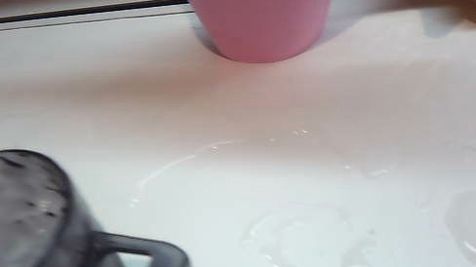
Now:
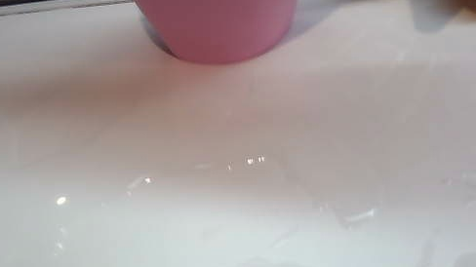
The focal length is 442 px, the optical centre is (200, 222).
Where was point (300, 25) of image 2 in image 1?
[329, 32]
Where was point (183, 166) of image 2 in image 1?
[235, 137]
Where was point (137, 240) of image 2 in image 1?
[199, 191]
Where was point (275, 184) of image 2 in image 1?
[311, 149]
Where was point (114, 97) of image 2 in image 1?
[172, 88]
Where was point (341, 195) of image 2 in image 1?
[364, 155]
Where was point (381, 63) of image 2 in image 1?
[397, 61]
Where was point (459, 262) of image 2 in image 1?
[455, 198]
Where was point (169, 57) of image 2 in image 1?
[218, 57]
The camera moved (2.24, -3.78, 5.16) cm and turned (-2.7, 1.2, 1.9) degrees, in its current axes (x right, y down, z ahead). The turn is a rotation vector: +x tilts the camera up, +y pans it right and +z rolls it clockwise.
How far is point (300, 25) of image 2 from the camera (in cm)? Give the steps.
Same point in image 1: (329, 32)
Lens distortion: small
Without the rotation = (329, 32) rotated by (2.7, -1.2, -1.9) degrees = (315, 4)
Disparity in y = 4 - 25 = -21 px
Pixels from centre = 4 - 222 = -218 px
Depth = (focal length * move down - pixels from centre * move ahead) / disparity = (442 * (-3.78) - (-218) * 5.16) / (-21) = (-1670.76 - (-1124.88)) / (-21) = -545.88 / (-21) = 26.0 cm
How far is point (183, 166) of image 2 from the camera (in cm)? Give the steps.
Same point in image 1: (235, 137)
Lens distortion: small
Without the rotation = (235, 137) rotated by (2.7, -1.2, -1.9) degrees = (223, 114)
Disparity in y = 114 - 166 = -52 px
Pixels from centre = 114 - 222 = -108 px
Depth = (focal length * move down - pixels from centre * move ahead) / disparity = (442 * (-3.78) - (-108) * 5.16) / (-52) = (-1670.76 - (-557.28)) / (-52) = -1113.48 / (-52) = 21.4 cm
